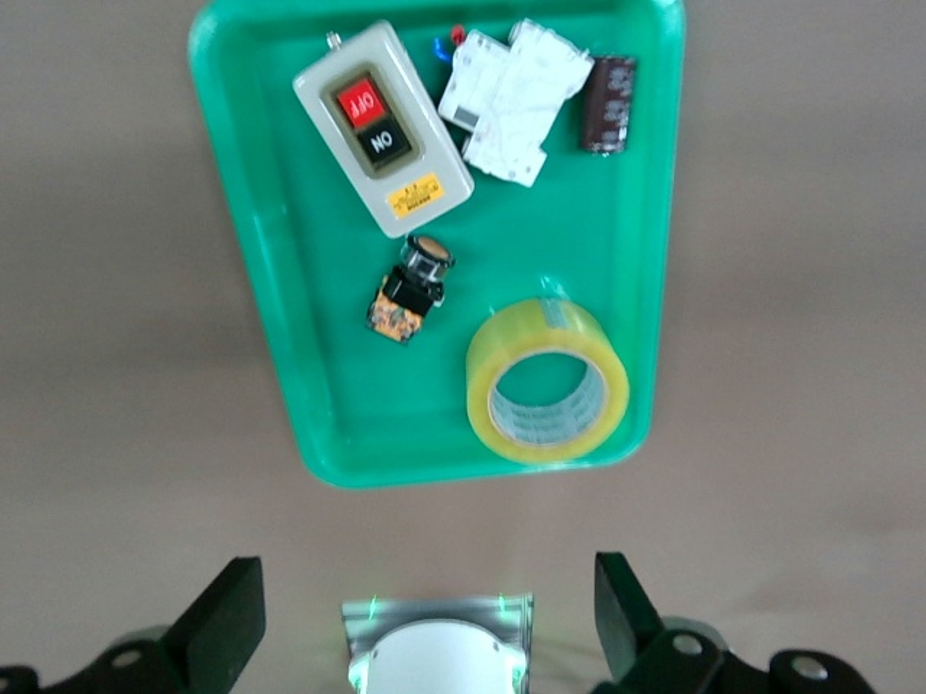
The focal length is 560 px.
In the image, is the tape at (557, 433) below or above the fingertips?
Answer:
The tape at (557, 433) appears above the fingertips in the image.
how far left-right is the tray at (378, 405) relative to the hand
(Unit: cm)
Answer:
Something like 6.0 centimetres to the left.
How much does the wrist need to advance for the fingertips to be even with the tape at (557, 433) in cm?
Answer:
That'd be 24.9 centimetres.
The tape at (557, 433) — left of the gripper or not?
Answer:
No.
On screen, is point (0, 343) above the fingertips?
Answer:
Yes.
